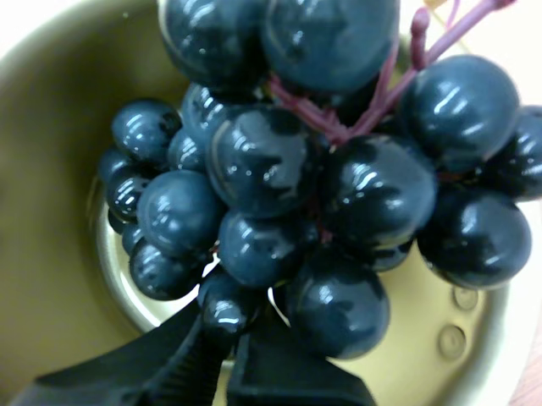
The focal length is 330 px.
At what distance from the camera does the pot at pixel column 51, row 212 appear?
11.6 centimetres
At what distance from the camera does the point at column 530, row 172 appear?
6.6 centimetres
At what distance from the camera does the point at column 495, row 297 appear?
8.9 centimetres
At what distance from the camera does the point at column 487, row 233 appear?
6.4 centimetres
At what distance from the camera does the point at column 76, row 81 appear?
9.5 centimetres
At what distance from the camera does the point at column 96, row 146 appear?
12.2 centimetres
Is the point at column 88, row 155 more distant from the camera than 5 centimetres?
yes
